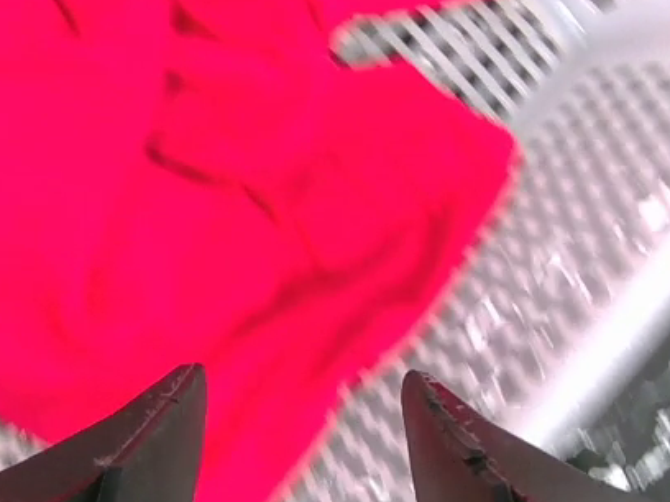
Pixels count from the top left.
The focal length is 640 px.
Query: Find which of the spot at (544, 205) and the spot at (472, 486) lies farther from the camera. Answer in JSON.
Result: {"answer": "spot at (544, 205)"}
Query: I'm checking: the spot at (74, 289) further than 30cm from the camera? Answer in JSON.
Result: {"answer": false}
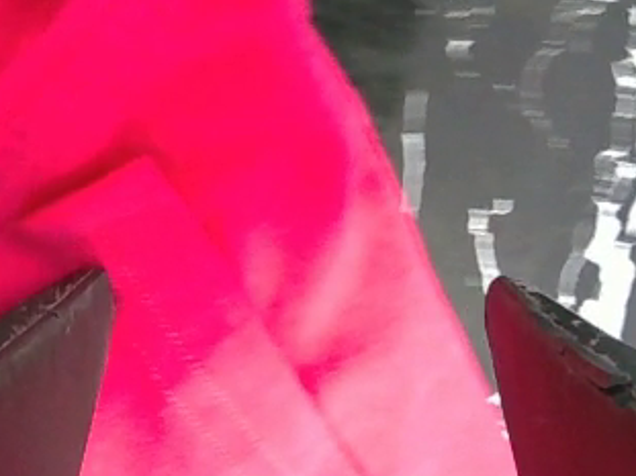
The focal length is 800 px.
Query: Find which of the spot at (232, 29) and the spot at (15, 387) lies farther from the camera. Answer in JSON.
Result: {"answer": "spot at (232, 29)"}
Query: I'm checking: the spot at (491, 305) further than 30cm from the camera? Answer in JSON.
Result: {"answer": false}
